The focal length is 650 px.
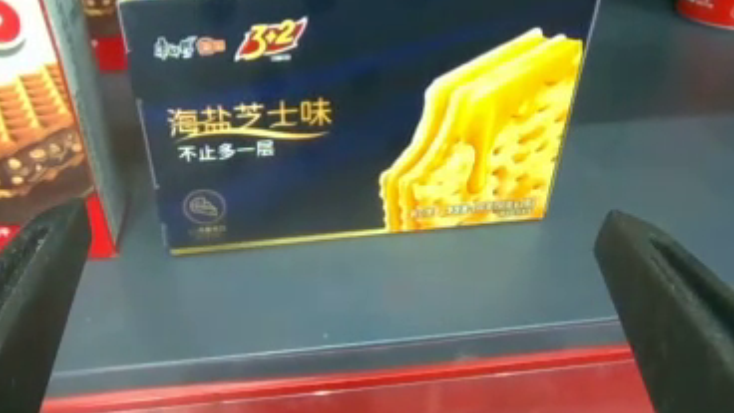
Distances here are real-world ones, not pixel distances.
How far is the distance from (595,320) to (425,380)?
6.0 centimetres

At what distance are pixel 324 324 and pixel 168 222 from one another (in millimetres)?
73

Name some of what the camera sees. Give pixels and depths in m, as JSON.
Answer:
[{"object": "dark blue box", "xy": [364, 88], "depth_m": 0.223}]

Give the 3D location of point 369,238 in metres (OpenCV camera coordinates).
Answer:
(0.001, 0.013, 0.255)

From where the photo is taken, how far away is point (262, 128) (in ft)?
0.74

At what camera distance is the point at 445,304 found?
0.744 feet

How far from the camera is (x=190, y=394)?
0.20 m

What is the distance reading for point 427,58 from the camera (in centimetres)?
22.1

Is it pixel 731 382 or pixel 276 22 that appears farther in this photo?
pixel 276 22

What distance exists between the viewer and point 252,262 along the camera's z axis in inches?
9.50

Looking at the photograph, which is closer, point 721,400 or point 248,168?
point 721,400

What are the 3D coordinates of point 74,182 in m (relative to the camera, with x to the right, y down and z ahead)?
(-0.097, -0.008, 0.210)

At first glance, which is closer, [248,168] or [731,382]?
[731,382]

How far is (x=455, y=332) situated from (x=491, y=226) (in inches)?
2.40

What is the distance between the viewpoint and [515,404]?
0.716ft

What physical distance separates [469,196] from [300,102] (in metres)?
0.07

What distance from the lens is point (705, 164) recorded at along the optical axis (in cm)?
30.4

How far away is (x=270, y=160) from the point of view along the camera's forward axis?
0.23 meters
